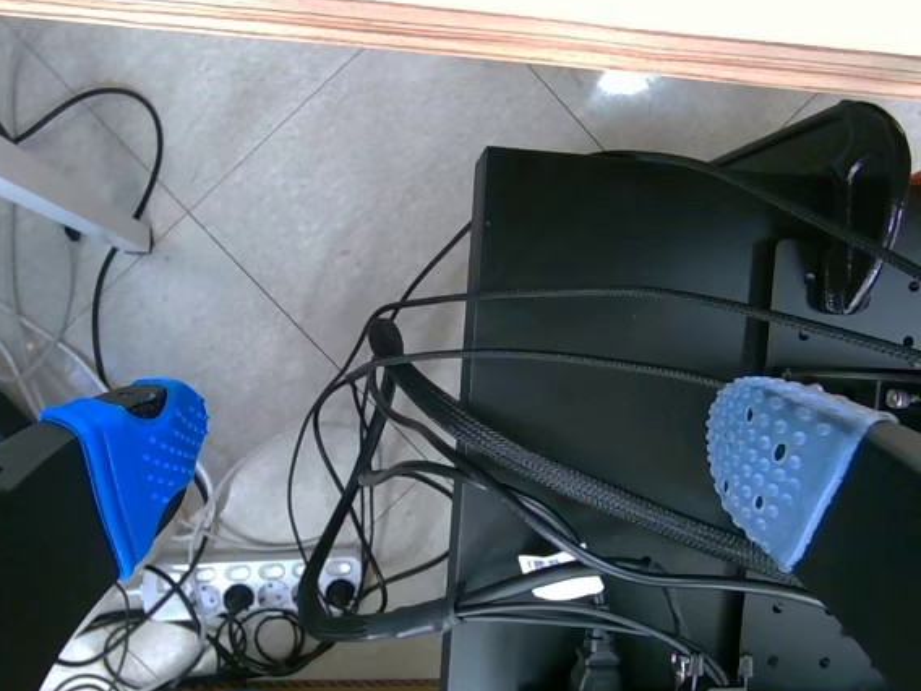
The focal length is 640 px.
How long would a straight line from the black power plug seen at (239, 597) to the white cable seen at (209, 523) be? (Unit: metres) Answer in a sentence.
distance from the black power plug seen at (239, 597) to the white cable seen at (209, 523) is roughly 0.103m

